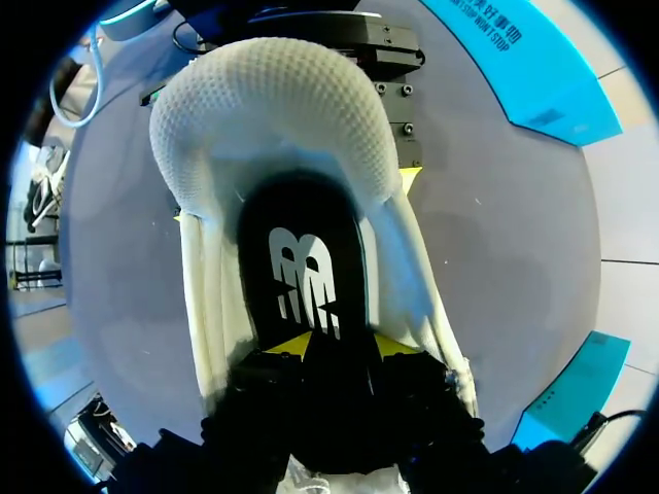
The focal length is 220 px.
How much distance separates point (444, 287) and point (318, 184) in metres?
0.118

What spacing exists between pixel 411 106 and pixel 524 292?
0.206m

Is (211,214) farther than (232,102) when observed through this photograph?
Yes

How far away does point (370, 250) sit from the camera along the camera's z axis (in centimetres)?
9.7

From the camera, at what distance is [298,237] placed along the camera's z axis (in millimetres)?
108

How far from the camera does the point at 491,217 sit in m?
0.155

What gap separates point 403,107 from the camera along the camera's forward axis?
0.269ft

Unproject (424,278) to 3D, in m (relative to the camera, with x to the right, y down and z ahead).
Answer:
(0.031, 0.010, 0.079)

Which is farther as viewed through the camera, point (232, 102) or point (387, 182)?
point (387, 182)

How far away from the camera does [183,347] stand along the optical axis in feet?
0.416

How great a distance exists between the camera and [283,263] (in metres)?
0.111

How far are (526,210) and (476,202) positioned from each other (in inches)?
3.12

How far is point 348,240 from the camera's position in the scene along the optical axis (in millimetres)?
103

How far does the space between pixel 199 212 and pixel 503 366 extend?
0.281 metres

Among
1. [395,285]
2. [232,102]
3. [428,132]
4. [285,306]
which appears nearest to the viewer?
[232,102]

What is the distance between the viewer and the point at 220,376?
63 mm

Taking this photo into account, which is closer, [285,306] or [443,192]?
[285,306]

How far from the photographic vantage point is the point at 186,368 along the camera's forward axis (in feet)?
0.417

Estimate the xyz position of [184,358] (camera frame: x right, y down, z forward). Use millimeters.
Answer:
(-131, 87, 127)

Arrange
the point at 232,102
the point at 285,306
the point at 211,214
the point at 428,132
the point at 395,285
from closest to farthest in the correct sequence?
the point at 232,102
the point at 211,214
the point at 395,285
the point at 285,306
the point at 428,132

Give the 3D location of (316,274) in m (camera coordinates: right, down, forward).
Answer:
(-0.014, 0.011, 0.110)

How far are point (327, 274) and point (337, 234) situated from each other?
21mm

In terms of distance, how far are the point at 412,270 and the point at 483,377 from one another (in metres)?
0.185
